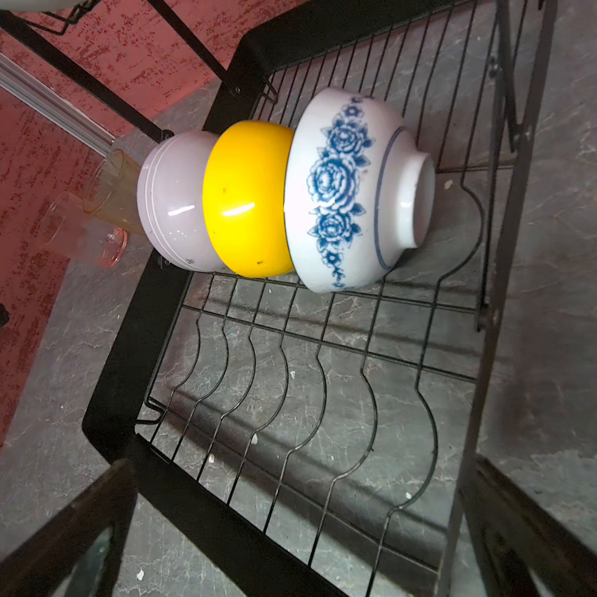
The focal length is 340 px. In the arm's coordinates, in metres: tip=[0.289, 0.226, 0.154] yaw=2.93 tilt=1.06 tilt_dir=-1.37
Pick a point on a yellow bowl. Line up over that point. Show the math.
Yellow bowl: pixel (246, 170)
Going straight down, the gripper lands at: (429, 473)
Offset right in the image ≈ -0.053 m
Offset up in the image ≈ 0.160 m
Image right, in the arm's axes = (cos(yaw), sin(yaw)) = (cos(2.93), sin(2.93)) = (-0.978, 0.210)
Image up, in the arm's axes = (-sin(yaw), cos(yaw)) = (-0.210, -0.978)
Move = offset right × image right + offset up × image up = -0.053 × (-0.978, 0.210) + 0.160 × (-0.210, -0.978) = (0.018, -0.168) m
New position = tip + move = (0.289, 0.226) + (0.018, -0.168) = (0.307, 0.058) m
Length of the move = √(0.018² + (-0.168)²) = 0.169 m
Already lined up (within 0.02 m)? 0.169 ≥ 0.02, so no
